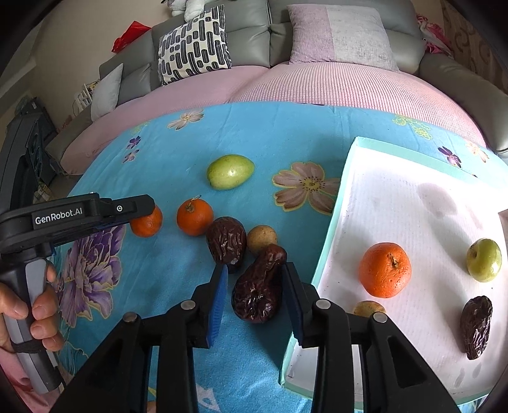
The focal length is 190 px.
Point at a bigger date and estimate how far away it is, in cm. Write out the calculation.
Location: (227, 241)
Endpoints: (218, 218), (238, 267)
Apparent size = √((238 - 218)² + (267 - 218)²) = 53 px
Actual size ≈ 4.2 cm
Depth = focal length × actual size / apparent size = 190 × 4.2 / 53 = 15.1 cm
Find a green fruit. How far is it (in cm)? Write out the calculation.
Location: (230, 171)
Endpoints: (209, 181), (251, 160)
Apparent size = √((251 - 209)² + (181 - 160)²) = 47 px
Actual size ≈ 5.1 cm
Depth = focal length × actual size / apparent size = 190 × 5.1 / 47 = 20.6 cm
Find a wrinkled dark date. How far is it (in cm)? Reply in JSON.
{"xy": [258, 286], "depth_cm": 11.6}
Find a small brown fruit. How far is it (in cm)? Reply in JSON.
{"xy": [368, 308], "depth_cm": 9.6}
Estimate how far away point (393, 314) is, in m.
0.102
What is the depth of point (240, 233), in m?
0.149
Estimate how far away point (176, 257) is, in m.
0.172
